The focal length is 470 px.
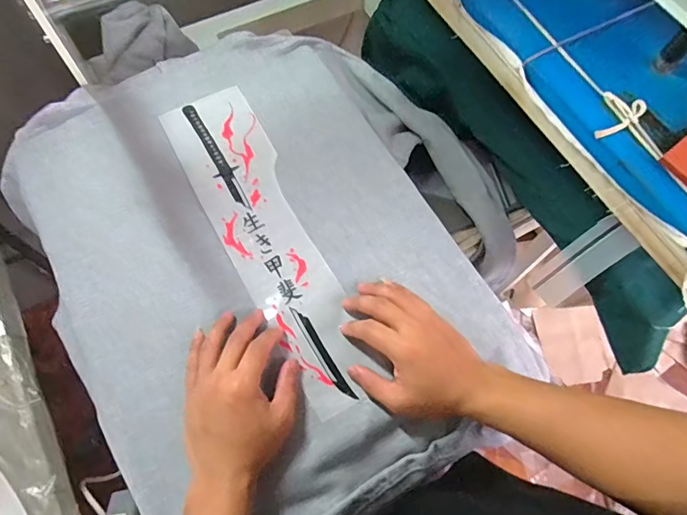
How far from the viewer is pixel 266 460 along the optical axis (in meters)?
0.408

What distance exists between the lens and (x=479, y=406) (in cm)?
41.2

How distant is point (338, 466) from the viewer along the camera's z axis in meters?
0.441

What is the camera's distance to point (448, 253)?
52.7 centimetres

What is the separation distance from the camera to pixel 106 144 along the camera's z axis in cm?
57.1

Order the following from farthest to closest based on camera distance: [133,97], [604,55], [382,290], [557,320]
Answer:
[557,320]
[133,97]
[604,55]
[382,290]

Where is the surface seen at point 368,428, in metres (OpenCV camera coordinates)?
(0.024, 0.165, 0.447)

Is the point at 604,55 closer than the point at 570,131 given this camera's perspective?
No

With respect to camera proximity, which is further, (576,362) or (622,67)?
(576,362)

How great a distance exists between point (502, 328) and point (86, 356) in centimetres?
43.0

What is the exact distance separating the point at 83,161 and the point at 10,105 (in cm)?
41.2

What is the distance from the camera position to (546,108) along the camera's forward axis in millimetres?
497

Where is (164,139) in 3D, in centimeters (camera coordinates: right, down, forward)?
(-22.1, -14.6, 57.5)

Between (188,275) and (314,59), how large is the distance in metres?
0.350

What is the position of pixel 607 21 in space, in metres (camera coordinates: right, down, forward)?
(0.292, -0.260, 0.513)

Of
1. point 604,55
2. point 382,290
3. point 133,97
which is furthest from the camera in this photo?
point 133,97

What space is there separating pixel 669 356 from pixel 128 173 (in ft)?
4.949

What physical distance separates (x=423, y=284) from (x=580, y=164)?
20.8 centimetres

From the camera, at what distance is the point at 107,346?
18.56 inches

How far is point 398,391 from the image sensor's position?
43.2 centimetres

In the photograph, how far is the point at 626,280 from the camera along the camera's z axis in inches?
21.51

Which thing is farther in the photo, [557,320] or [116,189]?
[557,320]

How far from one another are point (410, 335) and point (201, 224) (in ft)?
0.889
